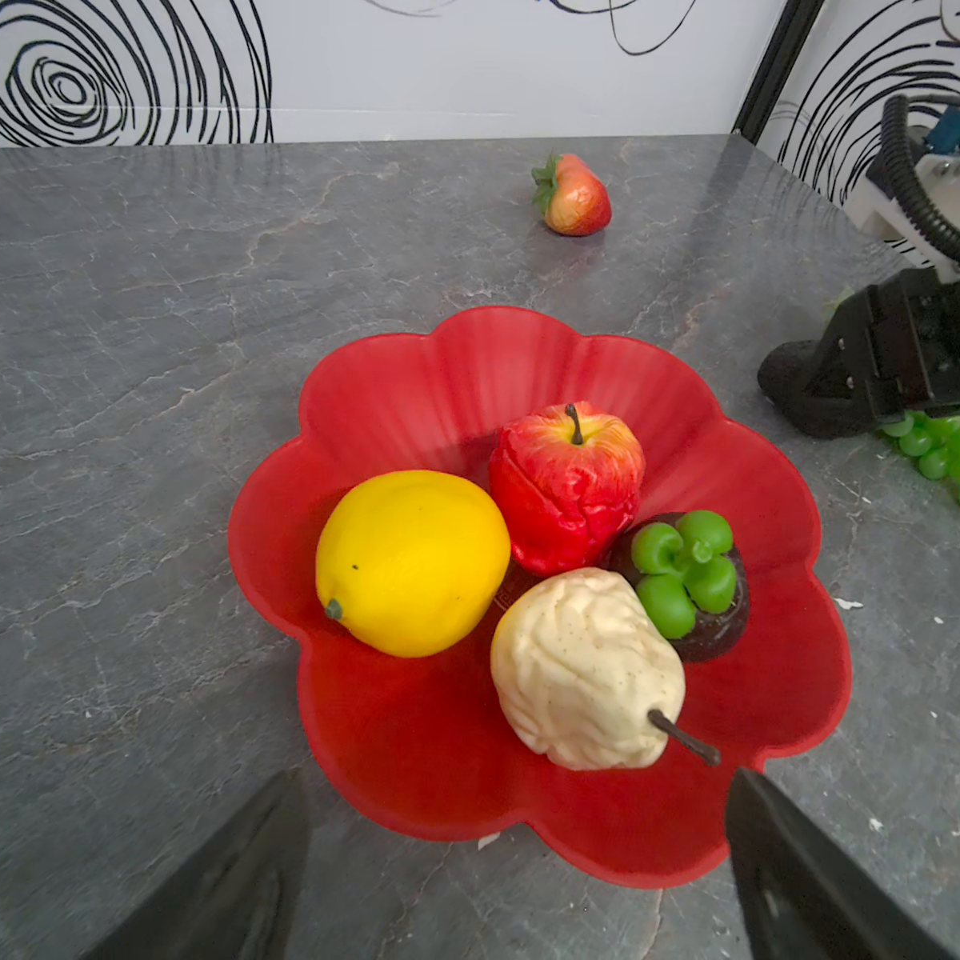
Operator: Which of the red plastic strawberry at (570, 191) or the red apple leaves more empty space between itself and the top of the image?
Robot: the red apple
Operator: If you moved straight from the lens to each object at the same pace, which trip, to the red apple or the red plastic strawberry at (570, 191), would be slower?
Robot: the red plastic strawberry
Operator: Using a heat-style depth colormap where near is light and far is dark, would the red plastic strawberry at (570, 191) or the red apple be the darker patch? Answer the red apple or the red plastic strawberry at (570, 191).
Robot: the red plastic strawberry
